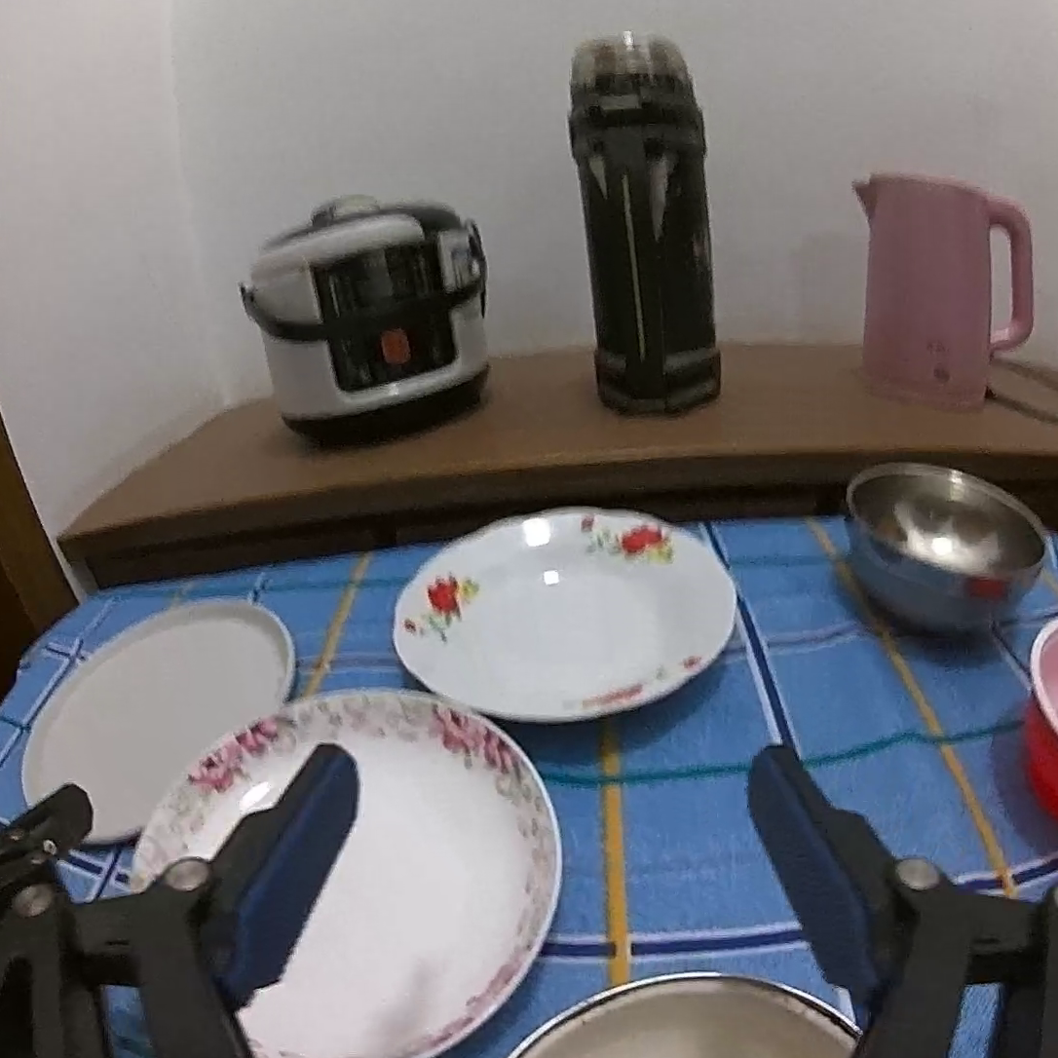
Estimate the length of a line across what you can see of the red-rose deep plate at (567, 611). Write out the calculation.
Actual size ≈ 17.5 cm
Opposite edges: (395, 616), (736, 616)
Size in the image = 736 - 395 = 341 px
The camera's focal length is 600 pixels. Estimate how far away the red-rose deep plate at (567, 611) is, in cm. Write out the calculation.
Depth = focal length · actual size / size in the image = 600 · 17.5 / 341 = 30.8 cm
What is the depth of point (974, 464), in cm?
38.8
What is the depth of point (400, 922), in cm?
19.3
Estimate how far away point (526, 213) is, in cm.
64.5
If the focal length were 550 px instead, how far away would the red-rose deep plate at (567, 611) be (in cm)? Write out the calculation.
Depth = focal length · actual size / size in the image = 550 · 17.5 / 341 = 28.2 cm
